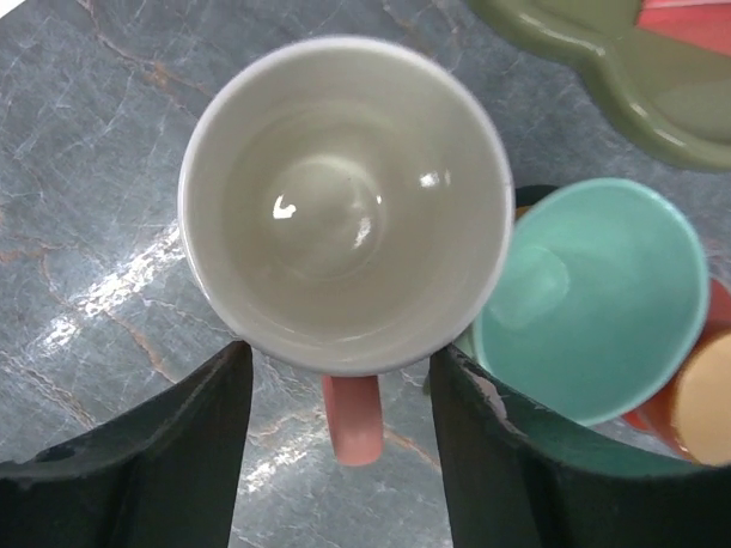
Would the teal cup at column 596, row 300 have to move rightward in the picture to reach its centre?
A. yes
B. no
B

To slide the teal cup at column 596, row 300 horizontally in the image until it touches the pink cup at column 345, row 204, which way does the teal cup at column 596, row 300 move, left or right?
A. right
B. left
B

If you crop this photo a little at a time from the bottom edge, which of the pink cup at column 345, row 204 or the teal cup at column 596, row 300 gets cut off first?
A. the pink cup
B. the teal cup
B

